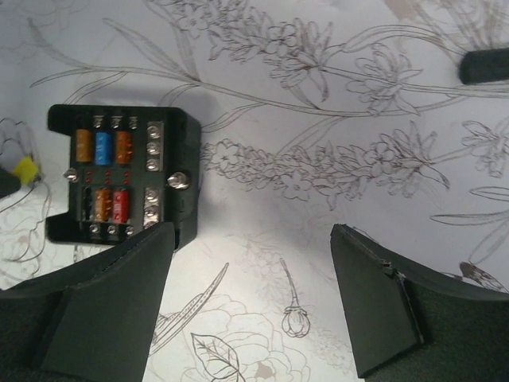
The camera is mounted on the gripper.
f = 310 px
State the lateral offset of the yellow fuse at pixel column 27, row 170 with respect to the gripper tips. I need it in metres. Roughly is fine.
left: 0.16 metres
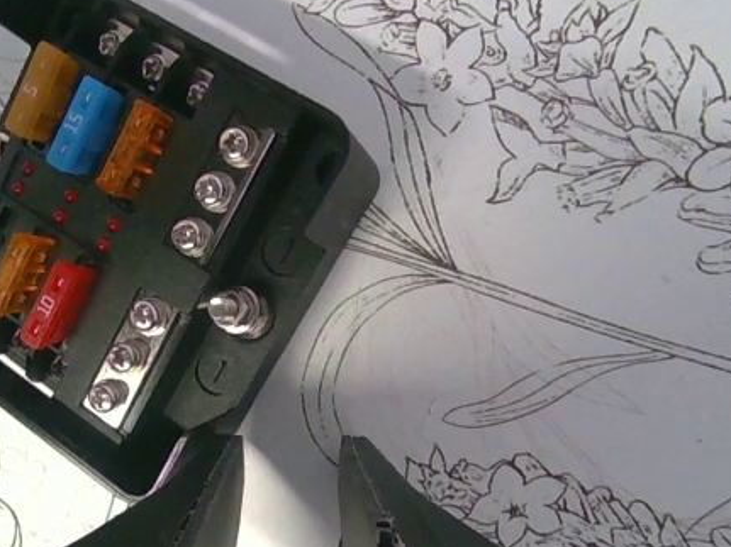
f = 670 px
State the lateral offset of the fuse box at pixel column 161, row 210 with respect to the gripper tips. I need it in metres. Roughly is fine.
left: 0.02 metres
